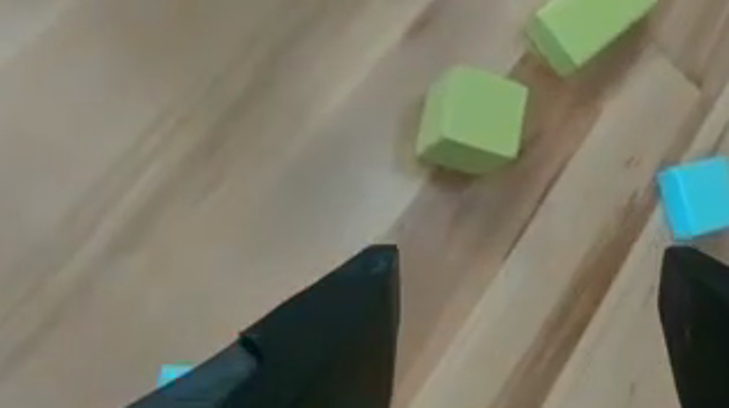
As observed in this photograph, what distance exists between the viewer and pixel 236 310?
0.266m

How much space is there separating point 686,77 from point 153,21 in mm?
235

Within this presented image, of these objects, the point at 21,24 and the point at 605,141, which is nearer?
the point at 21,24

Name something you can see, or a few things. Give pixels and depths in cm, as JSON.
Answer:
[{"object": "blocks", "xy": [471, 118], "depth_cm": 26.9}]

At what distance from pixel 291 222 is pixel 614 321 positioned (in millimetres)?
138

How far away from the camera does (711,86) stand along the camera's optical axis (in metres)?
0.338

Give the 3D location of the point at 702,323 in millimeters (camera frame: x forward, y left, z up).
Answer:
(89, -42, -15)

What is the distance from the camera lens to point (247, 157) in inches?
10.87

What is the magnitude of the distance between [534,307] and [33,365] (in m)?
0.173

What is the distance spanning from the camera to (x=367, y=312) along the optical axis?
83 mm

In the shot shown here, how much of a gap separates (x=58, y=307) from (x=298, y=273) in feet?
0.247

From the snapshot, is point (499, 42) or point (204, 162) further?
point (499, 42)

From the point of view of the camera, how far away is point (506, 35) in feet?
1.029

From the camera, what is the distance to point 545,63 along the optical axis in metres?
0.316

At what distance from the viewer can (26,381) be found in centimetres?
24.7

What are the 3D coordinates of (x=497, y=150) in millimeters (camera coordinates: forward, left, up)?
(269, -49, 19)

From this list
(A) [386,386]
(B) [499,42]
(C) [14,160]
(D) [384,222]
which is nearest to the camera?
(A) [386,386]

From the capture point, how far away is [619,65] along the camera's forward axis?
1.070ft
